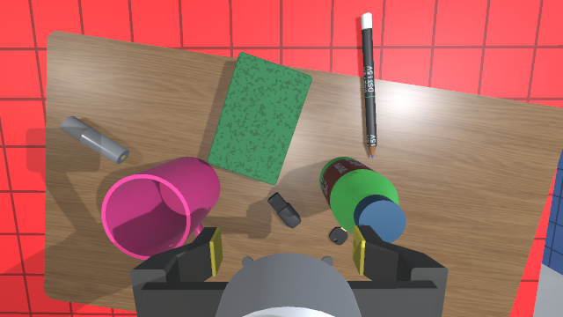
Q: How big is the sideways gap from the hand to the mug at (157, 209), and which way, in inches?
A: 5.2 inches left, approximately.
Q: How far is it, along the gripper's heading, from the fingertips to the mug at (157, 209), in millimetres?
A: Roughly 100 millimetres ahead of the tips.
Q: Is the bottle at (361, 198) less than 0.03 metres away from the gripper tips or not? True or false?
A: False.
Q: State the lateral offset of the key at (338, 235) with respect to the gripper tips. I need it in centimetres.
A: Best guess: 5.8 centimetres right.
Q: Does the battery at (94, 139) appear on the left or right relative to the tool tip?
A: Easy: left.
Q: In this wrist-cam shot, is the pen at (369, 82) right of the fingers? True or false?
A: True.
